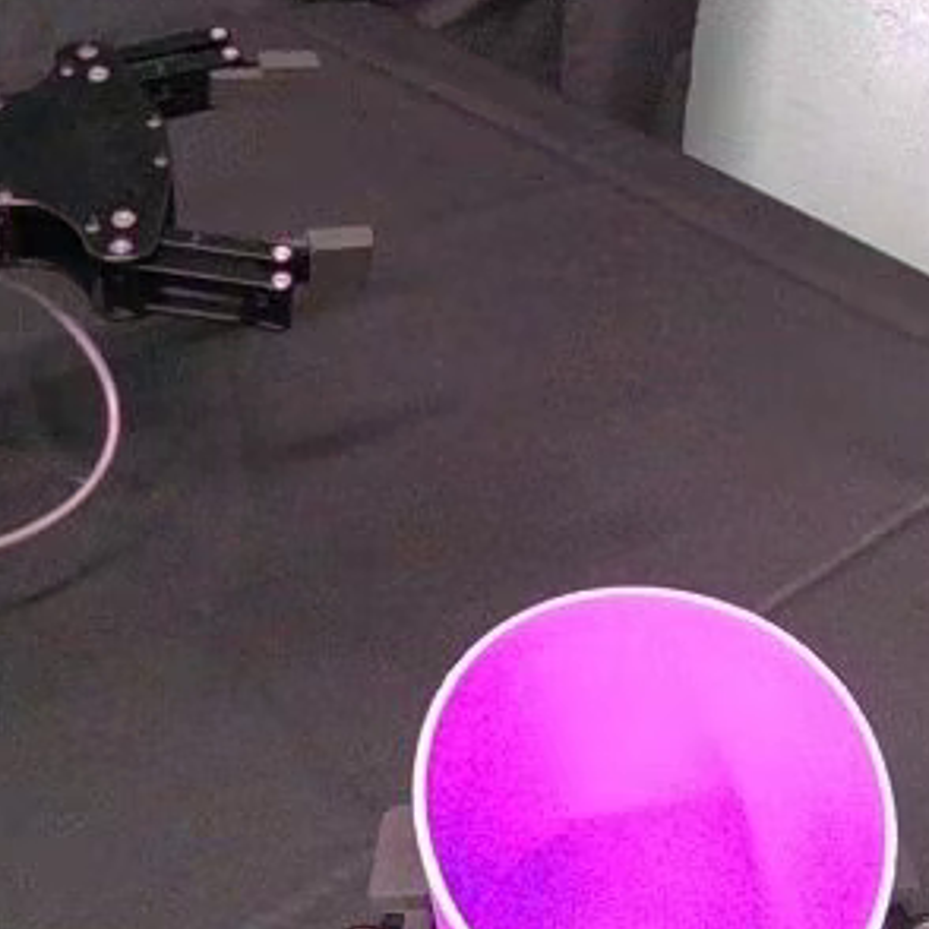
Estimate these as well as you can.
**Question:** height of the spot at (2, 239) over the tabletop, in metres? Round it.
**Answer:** 0.11m

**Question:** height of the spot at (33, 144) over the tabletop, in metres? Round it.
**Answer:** 0.13m

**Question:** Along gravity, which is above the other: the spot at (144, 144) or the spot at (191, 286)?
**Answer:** the spot at (144, 144)

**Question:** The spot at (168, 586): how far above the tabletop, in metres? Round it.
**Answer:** 0.00m

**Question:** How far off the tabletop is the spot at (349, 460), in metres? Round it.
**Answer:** 0.00m

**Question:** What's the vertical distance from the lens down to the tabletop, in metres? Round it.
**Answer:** 0.27m

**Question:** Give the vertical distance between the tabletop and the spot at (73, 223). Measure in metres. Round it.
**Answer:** 0.12m

